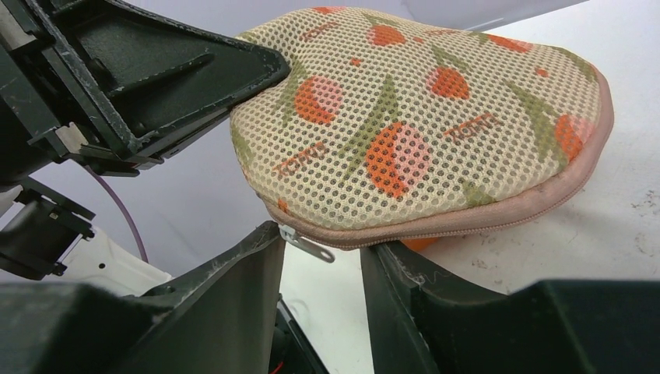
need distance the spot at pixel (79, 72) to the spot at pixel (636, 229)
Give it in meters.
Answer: 0.420 m
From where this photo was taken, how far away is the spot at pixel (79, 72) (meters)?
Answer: 0.127 m
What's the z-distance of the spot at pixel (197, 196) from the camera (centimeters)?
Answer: 73.9 cm
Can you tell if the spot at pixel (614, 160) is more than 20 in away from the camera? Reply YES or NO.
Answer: NO
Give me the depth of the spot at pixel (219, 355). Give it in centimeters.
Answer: 6.5 cm
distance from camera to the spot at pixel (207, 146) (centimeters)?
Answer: 72.9 cm
